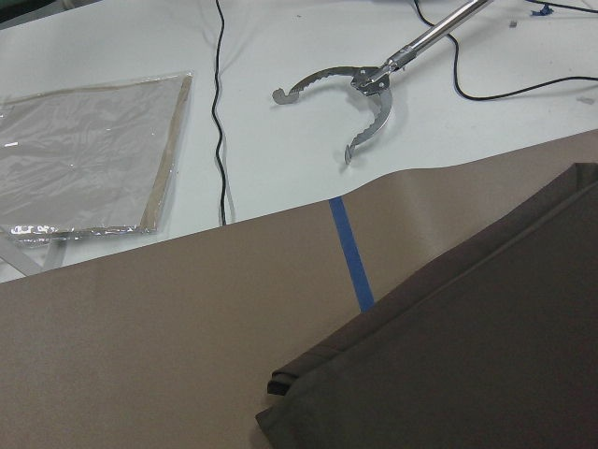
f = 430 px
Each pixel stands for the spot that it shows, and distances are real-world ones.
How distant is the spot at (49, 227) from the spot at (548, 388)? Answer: 503 millimeters
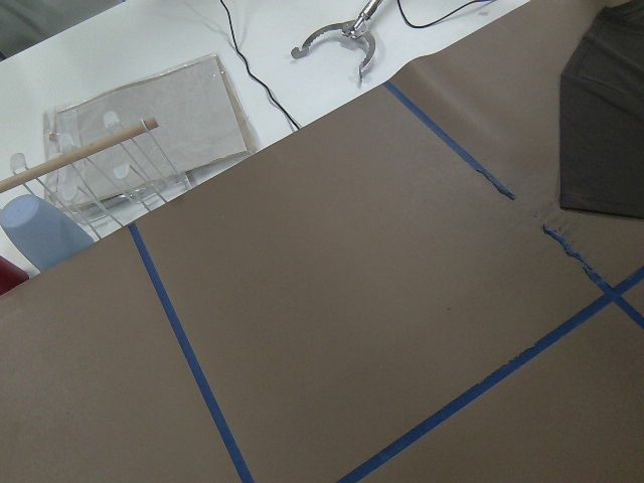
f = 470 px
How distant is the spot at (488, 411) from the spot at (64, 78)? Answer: 978 millimeters
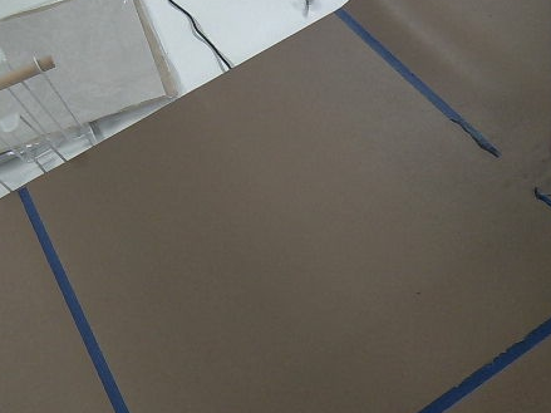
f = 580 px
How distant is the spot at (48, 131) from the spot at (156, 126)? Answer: 207 millimeters
